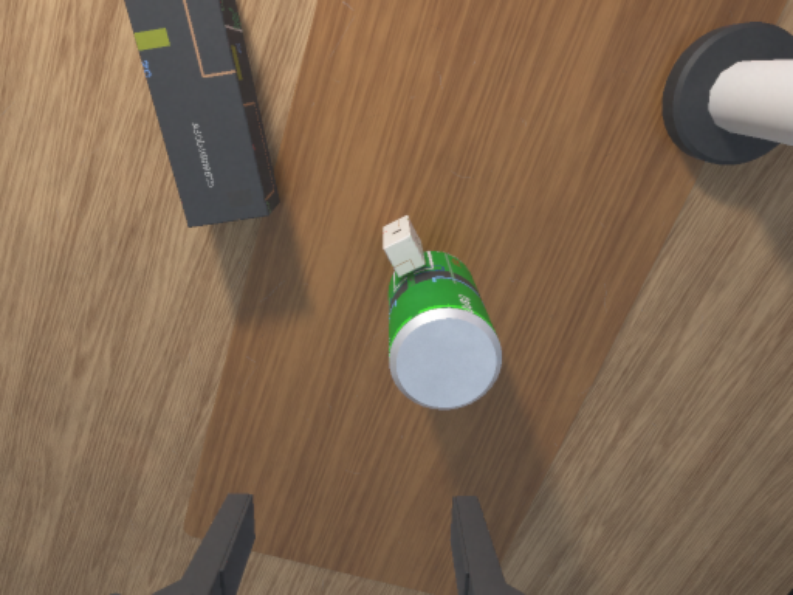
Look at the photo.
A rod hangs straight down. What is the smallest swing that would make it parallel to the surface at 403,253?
90 deg
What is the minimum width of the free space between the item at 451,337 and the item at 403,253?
0.6 cm
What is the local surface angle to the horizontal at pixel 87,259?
0 deg
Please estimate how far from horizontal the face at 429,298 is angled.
90 deg
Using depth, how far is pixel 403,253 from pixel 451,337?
7.6 cm
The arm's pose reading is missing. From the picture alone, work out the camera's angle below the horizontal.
69 deg
